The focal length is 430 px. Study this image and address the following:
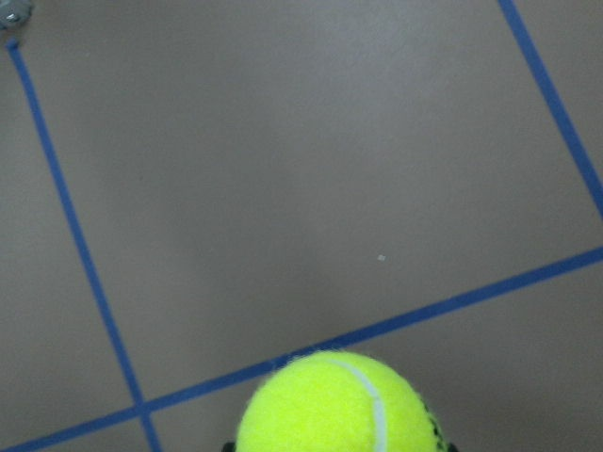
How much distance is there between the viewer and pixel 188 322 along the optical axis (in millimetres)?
386

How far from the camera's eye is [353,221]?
0.359 m

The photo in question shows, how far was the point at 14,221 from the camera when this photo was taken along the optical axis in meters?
0.425

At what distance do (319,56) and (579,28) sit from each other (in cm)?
20.2

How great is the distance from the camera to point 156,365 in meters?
0.392

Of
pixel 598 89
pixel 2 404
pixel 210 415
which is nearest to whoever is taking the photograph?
pixel 598 89

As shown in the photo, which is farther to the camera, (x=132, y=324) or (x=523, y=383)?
(x=132, y=324)

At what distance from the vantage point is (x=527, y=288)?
1.086 ft

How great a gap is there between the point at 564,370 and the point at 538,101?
20.6cm

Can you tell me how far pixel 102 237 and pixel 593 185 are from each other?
1.364 ft

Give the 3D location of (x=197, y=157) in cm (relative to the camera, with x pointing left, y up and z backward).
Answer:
(9.3, 6.0, -38.9)

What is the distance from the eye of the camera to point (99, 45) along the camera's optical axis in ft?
1.357

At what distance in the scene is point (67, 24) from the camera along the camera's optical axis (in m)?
0.421

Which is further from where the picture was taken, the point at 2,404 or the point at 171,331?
the point at 2,404

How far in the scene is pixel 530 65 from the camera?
0.335 meters

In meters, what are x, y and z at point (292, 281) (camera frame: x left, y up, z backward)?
(0.008, -0.048, -0.368)

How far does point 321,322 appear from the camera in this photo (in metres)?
0.361

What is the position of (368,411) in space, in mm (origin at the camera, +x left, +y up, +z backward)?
(-17, -48, -110)

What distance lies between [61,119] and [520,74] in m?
0.410

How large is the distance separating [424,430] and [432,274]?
9.37 inches

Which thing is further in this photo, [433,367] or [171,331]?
[171,331]

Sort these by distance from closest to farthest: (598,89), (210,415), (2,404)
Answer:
(598,89), (210,415), (2,404)

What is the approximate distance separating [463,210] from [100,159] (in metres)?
0.328
